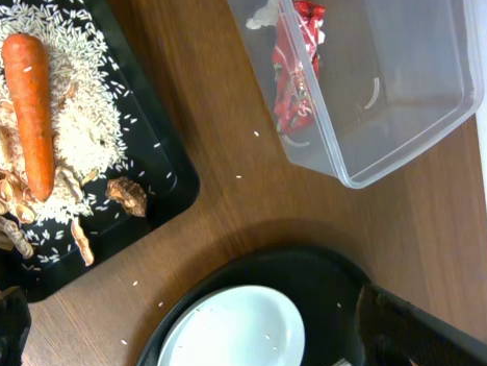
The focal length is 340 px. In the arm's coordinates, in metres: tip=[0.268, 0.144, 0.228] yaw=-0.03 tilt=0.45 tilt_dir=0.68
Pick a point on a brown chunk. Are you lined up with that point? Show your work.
Brown chunk: at (126, 192)
Spot straight below the gripper: (107, 180)
Gap right in the image ≈ 0.015 m
Gap up in the image ≈ -0.010 m
Image right, in the arm's axes = (cos(yaw), sin(yaw)) = (cos(-0.03), sin(-0.03)) = (1.000, -0.030)
Image up, in the arm's axes = (-sin(yaw), cos(yaw)) = (0.030, 1.000)
Move = gap right · image right + gap up · image up = 0.015 · (1.000, -0.030) + (-0.010) · (0.030, 1.000) = (0.015, -0.010) m
Goal = tip + move = (0.268, 0.144) + (0.015, -0.010) = (0.283, 0.134) m
Length of the move = √(0.015² + (-0.010)²) = 0.018 m
Lined up (within 0.02 m)? 0.018 < 0.02, so yes
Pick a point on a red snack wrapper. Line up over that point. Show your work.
Red snack wrapper: at (292, 110)
Spot straight below the gripper: (107, 180)
Gap right in the image ≈ 0.166 m
Gap up in the image ≈ 0.066 m
Image right, in the arm's axes = (cos(yaw), sin(yaw)) = (cos(-0.03), sin(-0.03)) = (1.000, -0.030)
Image up, in the arm's axes = (-sin(yaw), cos(yaw)) = (0.030, 1.000)
Move = gap right · image right + gap up · image up = 0.166 · (1.000, -0.030) + 0.066 · (0.030, 1.000) = (0.168, 0.061) m
Goal = tip + move = (0.268, 0.144) + (0.168, 0.061) = (0.436, 0.205) m
Length of the move = √(0.168² + 0.061²) = 0.179 m
Lined up to begin with (within 0.02 m)? 0.179 ≥ 0.02, so no
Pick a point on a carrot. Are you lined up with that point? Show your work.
Carrot: at (24, 52)
Spot straight below the gripper: (107, 180)
Gap right in the image ≈ -0.060 m
Gap up in the image ≈ 0.103 m
Image right, in the arm's axes = (cos(yaw), sin(yaw)) = (cos(-0.03), sin(-0.03)) = (1.000, -0.030)
Image up, in the arm's axes = (-sin(yaw), cos(yaw)) = (0.030, 1.000)
Move = gap right · image right + gap up · image up = -0.060 · (1.000, -0.030) + 0.103 · (0.030, 1.000) = (-0.057, 0.105) m
Goal = tip + move = (0.268, 0.144) + (-0.057, 0.105) = (0.211, 0.249) m
Length of the move = √((-0.057)² + 0.105²) = 0.119 m
Lined up (within 0.02 m)? 0.119 ≥ 0.02, so no
